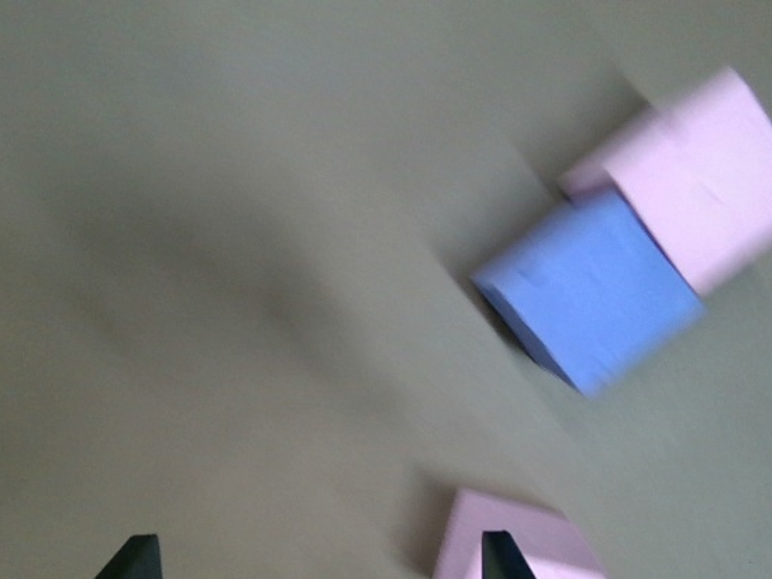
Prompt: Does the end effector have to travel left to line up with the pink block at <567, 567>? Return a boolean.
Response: false

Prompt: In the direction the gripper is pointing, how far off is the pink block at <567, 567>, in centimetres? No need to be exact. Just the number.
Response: 7

